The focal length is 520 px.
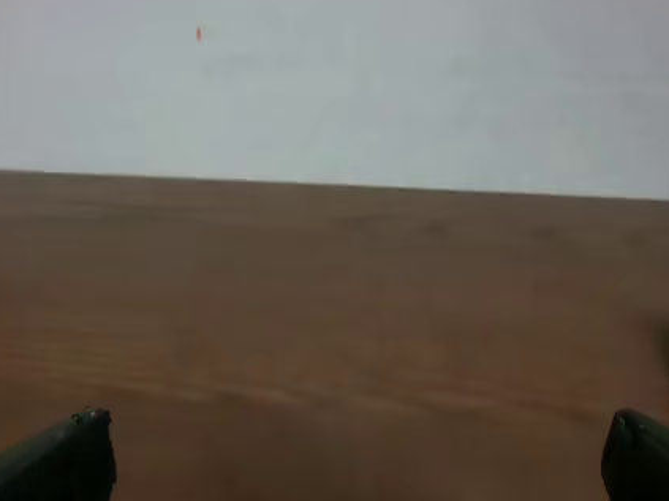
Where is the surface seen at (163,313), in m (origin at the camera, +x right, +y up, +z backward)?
(-0.132, -0.049, -0.404)

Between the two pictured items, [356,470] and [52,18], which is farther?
[52,18]

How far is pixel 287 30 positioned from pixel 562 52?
0.290 meters

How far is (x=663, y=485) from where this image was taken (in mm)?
78

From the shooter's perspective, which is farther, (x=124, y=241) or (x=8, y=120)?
(x=8, y=120)

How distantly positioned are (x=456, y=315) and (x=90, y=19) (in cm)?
49.4

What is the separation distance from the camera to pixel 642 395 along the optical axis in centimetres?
32.8

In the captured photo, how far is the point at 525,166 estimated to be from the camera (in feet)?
1.947

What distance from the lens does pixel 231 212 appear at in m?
0.558

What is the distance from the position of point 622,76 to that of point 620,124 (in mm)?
52

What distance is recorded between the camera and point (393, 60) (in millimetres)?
551

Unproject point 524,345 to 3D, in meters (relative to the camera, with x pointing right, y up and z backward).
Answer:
(0.140, -0.070, -0.371)

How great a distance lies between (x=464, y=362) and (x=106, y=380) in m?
0.241

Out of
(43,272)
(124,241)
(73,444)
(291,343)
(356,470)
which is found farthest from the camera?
(124,241)

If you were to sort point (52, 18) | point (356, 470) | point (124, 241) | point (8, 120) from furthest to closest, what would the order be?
point (8, 120) → point (52, 18) → point (124, 241) → point (356, 470)

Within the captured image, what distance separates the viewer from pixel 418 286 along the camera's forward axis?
0.436 meters

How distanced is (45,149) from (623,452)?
0.705 m

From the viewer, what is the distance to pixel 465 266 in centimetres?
46.7

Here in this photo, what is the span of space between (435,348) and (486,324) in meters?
0.052

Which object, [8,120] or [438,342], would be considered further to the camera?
[8,120]

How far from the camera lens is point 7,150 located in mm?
649

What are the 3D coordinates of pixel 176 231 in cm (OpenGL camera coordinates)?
(-15.8, 1.9, -52.1)

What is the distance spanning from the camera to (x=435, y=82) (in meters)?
0.557
